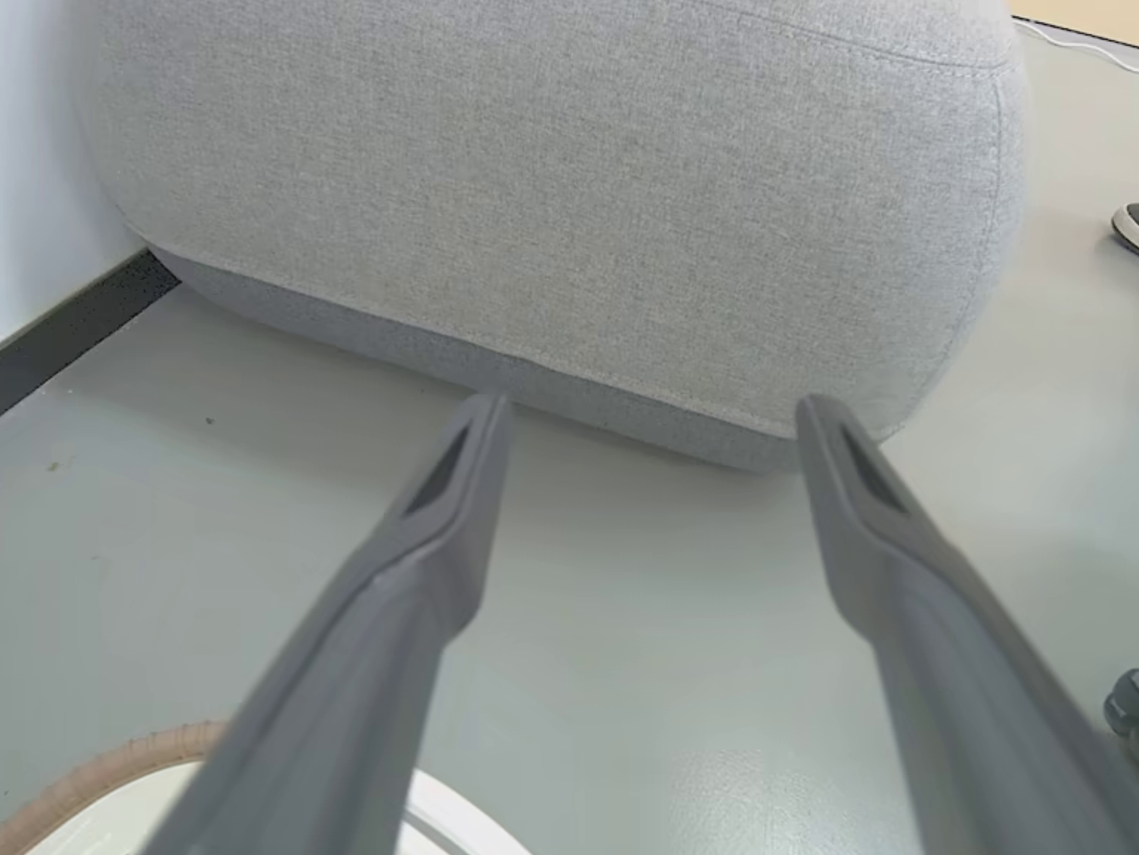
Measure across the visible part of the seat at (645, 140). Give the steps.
Physical span ≈ 50.1 cm
Opposite edges: (72, 75), (1021, 183)
Apparent span = sqrt((1021 - 72)^2 + (183 - 75)^2) = 955 px
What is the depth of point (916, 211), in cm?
32.3
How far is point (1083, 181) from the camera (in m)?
1.047
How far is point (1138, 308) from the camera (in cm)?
79.6
